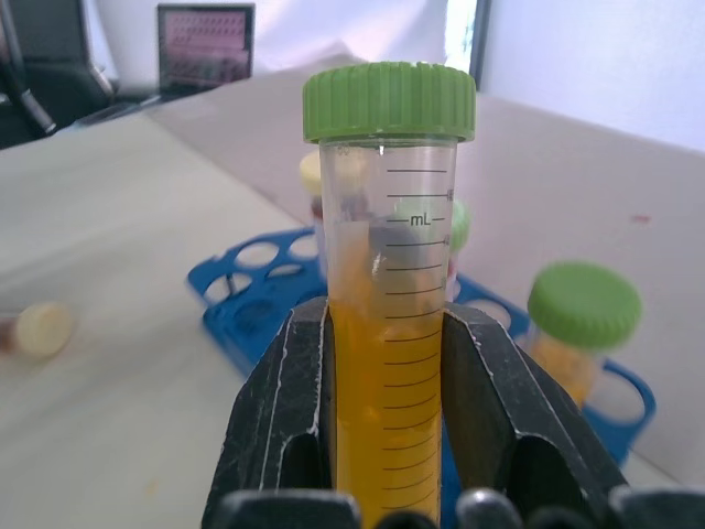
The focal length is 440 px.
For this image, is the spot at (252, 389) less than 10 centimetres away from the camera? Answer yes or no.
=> yes
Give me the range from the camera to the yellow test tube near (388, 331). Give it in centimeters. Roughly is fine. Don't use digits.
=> eight centimetres
